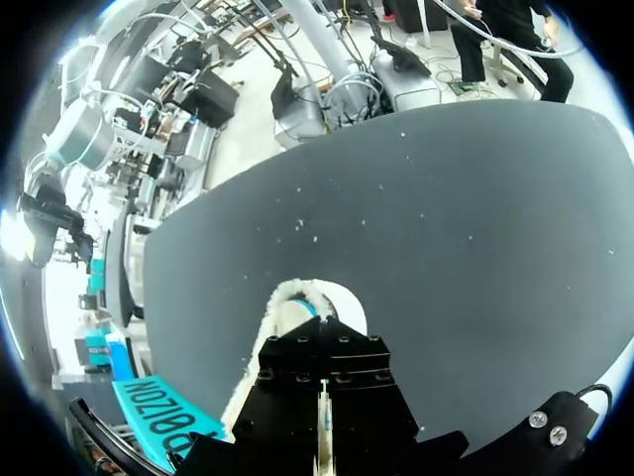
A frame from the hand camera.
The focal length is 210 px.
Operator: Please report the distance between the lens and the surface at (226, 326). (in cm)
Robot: 23.9 cm
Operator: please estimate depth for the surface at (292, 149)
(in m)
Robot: 0.235 m
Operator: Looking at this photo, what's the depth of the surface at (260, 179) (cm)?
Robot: 24.8 cm
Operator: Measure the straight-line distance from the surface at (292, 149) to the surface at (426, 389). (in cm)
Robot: 29.3 cm
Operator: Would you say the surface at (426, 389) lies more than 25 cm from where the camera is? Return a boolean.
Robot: false
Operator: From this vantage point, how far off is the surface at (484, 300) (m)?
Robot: 0.131 m
